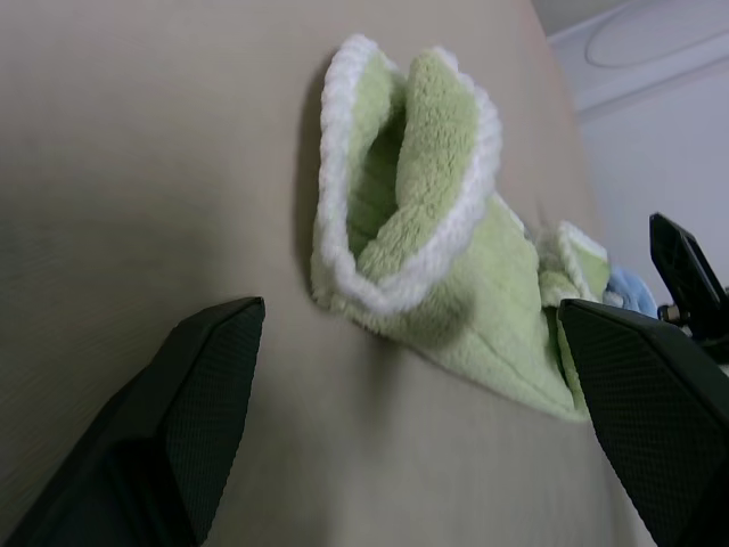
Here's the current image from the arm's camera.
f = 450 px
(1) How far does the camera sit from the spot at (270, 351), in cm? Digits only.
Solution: 10.2
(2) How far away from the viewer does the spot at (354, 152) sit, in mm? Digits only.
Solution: 119
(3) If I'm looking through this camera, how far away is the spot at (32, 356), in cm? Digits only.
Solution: 6.8
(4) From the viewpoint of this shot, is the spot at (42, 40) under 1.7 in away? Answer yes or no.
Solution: no
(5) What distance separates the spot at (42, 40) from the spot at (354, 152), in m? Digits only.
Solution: 0.069
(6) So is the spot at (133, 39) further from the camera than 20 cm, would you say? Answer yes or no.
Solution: no
